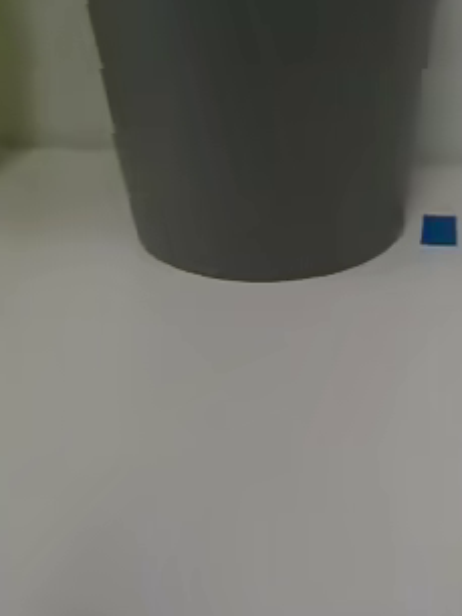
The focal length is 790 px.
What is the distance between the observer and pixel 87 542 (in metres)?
0.261

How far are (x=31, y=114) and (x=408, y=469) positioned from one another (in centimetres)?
41.3

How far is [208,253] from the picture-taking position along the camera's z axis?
0.396 metres

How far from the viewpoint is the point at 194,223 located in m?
0.391

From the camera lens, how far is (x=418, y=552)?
0.252 m

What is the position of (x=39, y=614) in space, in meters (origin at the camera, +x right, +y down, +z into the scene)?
(-0.055, 0.087, 0.239)

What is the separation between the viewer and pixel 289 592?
0.242 m

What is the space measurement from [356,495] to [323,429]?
0.114 ft

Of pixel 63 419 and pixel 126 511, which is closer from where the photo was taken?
pixel 126 511

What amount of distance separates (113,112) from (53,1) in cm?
17.7

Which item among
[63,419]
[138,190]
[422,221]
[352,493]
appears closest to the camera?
[352,493]

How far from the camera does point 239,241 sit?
0.387 m

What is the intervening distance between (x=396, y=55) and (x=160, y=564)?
237mm

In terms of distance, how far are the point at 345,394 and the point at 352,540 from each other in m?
0.073

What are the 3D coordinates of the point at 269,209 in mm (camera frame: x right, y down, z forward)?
(18, -48, 374)

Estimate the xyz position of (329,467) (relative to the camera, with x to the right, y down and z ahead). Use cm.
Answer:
(3.4, 5.5, 28.6)

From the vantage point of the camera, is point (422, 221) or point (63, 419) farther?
point (422, 221)

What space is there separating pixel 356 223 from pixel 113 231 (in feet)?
0.476

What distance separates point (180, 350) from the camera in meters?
0.350

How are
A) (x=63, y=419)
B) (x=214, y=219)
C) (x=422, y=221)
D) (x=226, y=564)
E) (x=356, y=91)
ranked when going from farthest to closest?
(x=422, y=221) → (x=214, y=219) → (x=356, y=91) → (x=63, y=419) → (x=226, y=564)

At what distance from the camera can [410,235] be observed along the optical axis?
1.430 ft

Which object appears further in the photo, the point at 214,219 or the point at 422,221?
the point at 422,221

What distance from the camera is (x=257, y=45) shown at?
32.8 cm
